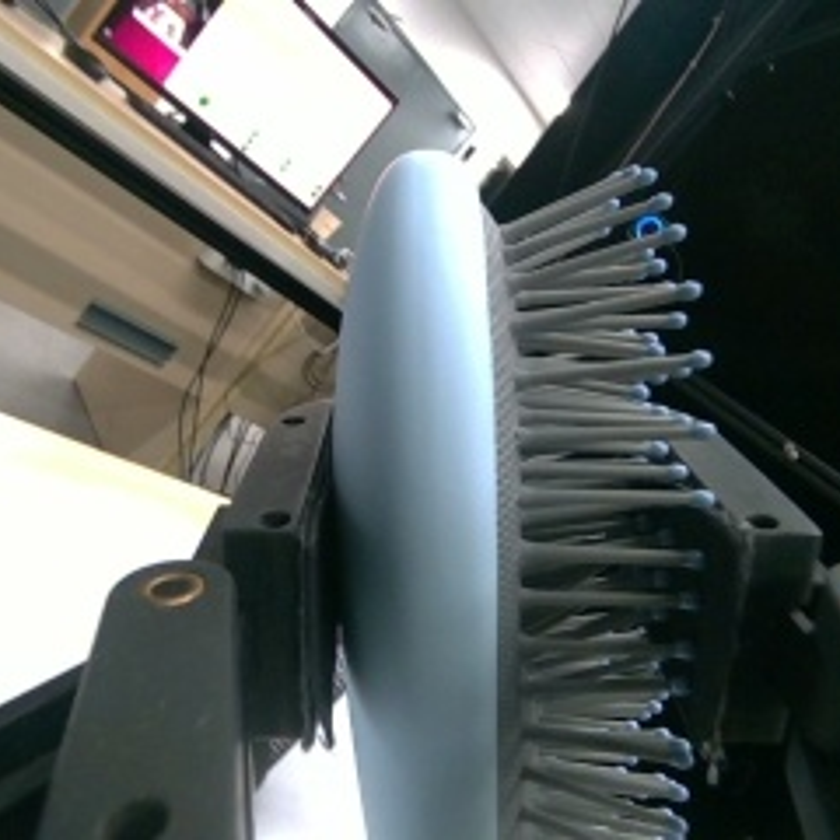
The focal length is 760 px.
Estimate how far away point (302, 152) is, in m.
1.830
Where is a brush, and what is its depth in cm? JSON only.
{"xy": [523, 565], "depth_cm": 8.5}
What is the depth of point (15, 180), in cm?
129.1
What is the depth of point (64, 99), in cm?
123.4
